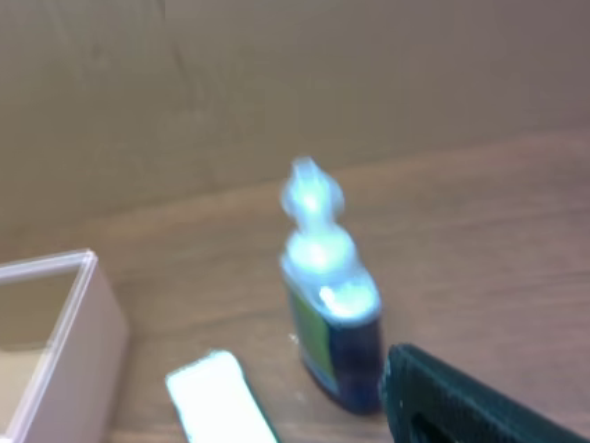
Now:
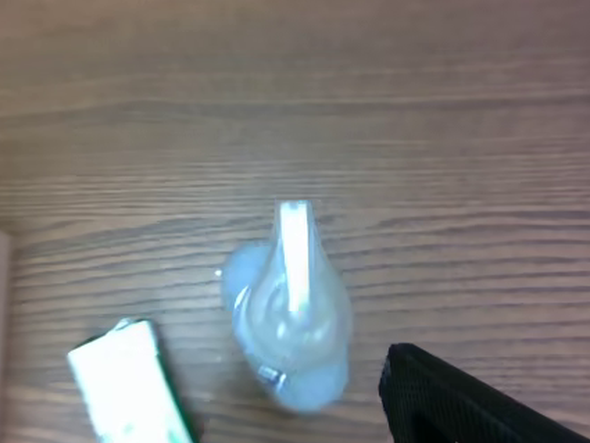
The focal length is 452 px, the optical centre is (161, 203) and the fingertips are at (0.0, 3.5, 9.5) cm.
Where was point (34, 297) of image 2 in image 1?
[142, 369]
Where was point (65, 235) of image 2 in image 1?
[171, 326]
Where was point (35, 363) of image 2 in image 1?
[137, 414]
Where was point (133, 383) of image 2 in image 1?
[222, 395]
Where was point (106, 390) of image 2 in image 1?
[198, 403]
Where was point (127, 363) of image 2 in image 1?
[217, 382]
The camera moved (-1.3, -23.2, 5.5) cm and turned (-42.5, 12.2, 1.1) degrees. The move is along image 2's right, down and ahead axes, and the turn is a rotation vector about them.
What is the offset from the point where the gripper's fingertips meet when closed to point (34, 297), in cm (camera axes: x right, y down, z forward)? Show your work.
Same point in image 1: (142, 369)
Lens distortion: small
Without the rotation = (142, 369) rotated by (42.5, -12.2, -1.1) degrees = (37, 17)
Shift in y = 17 - 297 = -280 px
Pixels from centre = 17 - 203 = -186 px
Depth = (focal length * move down - pixels from centre * move ahead) / shift = (452 * (-23.2) - (-186) * 5.5) / (-280) = (-10486.4 - (-1023)) / (-280) = -9463.4 / (-280) = 33.8 cm
Right of the camera = (x - centre x) * depth / focal length = (34 - 161) * 33.8 / 452 = -9.5 cm
Down from the camera = (y - centre y) * depth / focal length = (297 - 203) * 33.8 / 452 = 7.0 cm
Offset = (right, down, depth) - fingertips = (-9.5, 7.0, 33.8) - (0.0, 3.5, 9.5) = (-9.5, 3.5, 24.3) cm
Is that point where the fingertips would close? no
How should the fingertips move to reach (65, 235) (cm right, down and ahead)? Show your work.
Same point in image 1: (171, 326)
Lens distortion: small
Without the rotation = (171, 326) rotated by (42.5, -12.2, -1.1) degrees = (64, -32)
Shift in y = -32 - 235 = -267 px
Pixels from centre = -32 - 203 = -235 px
Depth = (focal length * move down - pixels from centre * move ahead) / shift = (452 * (-23.2) - (-235) * 5.5) / (-267) = (-10486.4 - (-1292.5)) / (-267) = -9193.9 / (-267) = 34.4 cm
Right of the camera = (x - centre x) * depth / focal length = (65 - 161) * 34.4 / 452 = -7.3 cm
Down from the camera = (y - centre y) * depth / focal length = (235 - 203) * 34.4 / 452 = 2.4 cm
Offset = (right, down, depth) - fingertips = (-7.3, 2.4, 34.4) - (0.0, 3.5, 9.5) = (-7.3, -1.1, 24.9) cm
Is that point where the fingertips would close? no
